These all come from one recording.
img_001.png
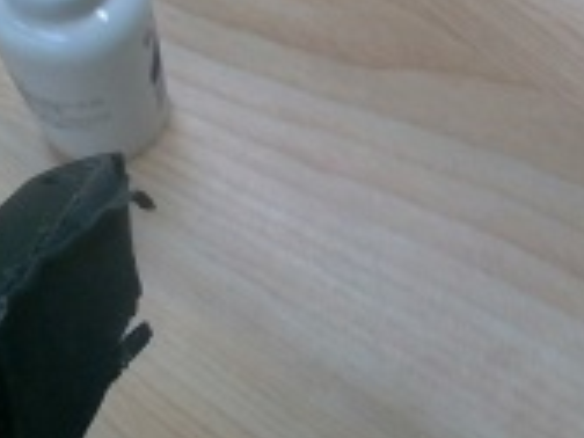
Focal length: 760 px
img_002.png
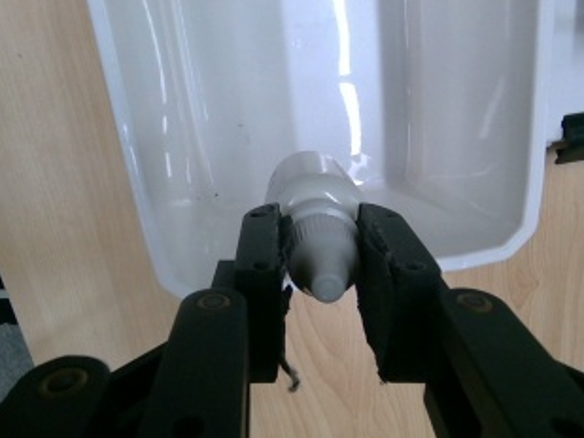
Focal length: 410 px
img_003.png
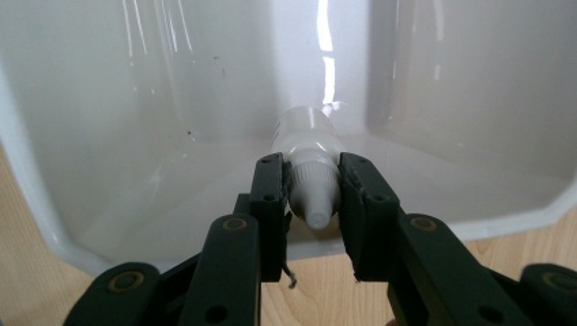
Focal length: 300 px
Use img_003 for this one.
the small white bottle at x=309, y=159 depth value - 0.106 m
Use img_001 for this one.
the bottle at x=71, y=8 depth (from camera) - 0.130 m
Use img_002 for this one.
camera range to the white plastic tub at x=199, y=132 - 0.285 m
